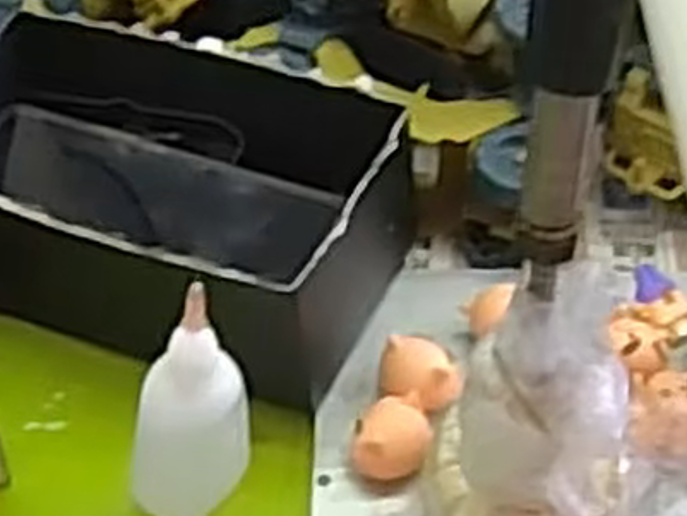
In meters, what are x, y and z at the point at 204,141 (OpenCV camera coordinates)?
(-0.056, -0.047, 0.540)

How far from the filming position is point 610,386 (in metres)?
0.472

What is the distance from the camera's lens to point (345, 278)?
0.506 m

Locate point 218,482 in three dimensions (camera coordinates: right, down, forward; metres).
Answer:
(-0.042, 0.075, 0.452)

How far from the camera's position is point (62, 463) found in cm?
48.6

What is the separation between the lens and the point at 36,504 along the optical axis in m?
0.473

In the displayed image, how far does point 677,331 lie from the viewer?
506mm

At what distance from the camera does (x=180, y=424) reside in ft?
1.415

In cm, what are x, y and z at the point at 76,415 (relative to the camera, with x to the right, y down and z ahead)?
(-9.8, 5.8, 50.0)

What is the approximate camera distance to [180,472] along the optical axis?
44.2cm

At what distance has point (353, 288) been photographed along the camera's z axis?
50.6cm

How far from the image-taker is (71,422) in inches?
19.58

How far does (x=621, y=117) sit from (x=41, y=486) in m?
0.275
